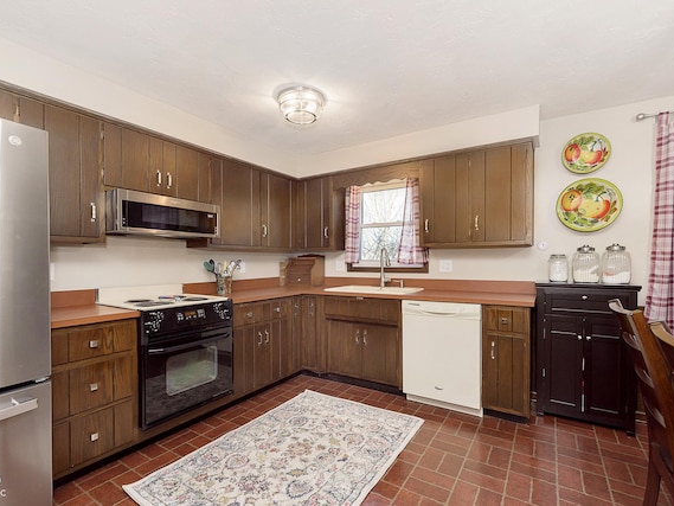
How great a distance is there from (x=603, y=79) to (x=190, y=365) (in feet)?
11.6

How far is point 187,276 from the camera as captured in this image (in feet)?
10.6

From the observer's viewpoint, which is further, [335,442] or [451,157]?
[451,157]

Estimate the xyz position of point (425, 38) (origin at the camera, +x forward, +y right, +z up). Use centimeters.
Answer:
(195, 50, 120)

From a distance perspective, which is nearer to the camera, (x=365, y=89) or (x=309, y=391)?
(x=365, y=89)

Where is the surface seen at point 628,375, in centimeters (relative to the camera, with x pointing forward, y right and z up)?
(248, 205, -86)

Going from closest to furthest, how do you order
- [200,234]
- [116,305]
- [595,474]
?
[595,474]
[116,305]
[200,234]

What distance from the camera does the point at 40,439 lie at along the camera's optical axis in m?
1.56

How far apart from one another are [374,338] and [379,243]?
3.82ft

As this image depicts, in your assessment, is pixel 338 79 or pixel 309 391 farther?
pixel 309 391

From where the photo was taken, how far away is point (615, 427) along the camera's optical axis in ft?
8.30

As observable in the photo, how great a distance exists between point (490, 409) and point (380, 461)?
113 centimetres

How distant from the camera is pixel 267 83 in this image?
2.42 meters

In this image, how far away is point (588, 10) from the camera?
5.74ft

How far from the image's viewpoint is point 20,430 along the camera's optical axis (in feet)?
4.89

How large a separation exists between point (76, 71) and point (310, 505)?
2927mm

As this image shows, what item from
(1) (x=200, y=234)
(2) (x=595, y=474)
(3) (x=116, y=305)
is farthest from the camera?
(1) (x=200, y=234)

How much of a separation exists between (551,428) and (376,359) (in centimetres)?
141

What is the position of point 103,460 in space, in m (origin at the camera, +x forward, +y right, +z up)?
(2.06, -1.41, -1.25)

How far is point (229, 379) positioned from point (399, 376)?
147 cm

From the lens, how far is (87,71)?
2.25m

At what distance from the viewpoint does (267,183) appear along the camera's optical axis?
12.2 feet

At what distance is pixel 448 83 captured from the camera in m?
2.46
